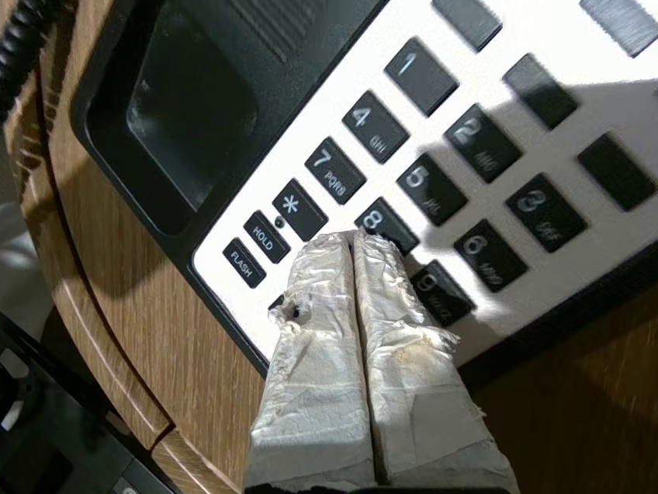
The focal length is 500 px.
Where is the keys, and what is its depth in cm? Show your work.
Location: (428, 184)
Edge pixels: (410, 167), (452, 214)
Apparent size = √((452 - 410)² + (214 - 167)²) = 63 px
Actual size ≈ 1.5 cm
Distance = focal length · actual size / apparent size = 500 · 1.5 / 63 = 11.9 cm
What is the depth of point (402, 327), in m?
0.088
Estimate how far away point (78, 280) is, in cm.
23.0
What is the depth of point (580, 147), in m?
0.099
